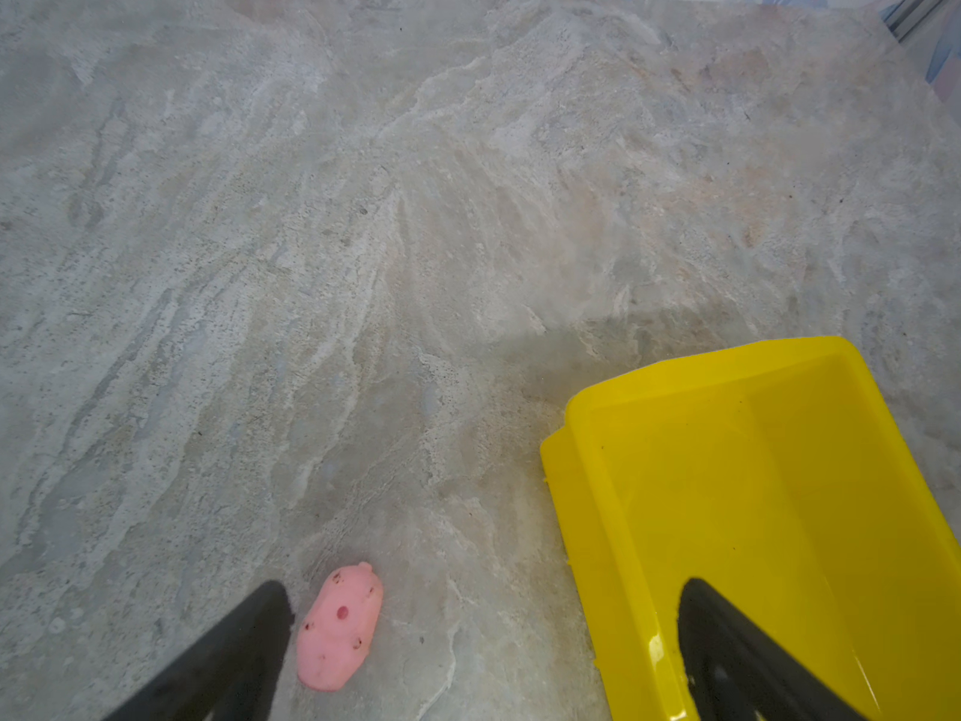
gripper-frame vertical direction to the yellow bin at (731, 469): down
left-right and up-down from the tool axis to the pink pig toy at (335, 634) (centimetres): left 6.2, down 8.1
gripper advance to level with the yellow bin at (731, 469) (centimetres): 14.1
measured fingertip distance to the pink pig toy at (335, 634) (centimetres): 11.1
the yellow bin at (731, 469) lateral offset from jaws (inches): right 6.3
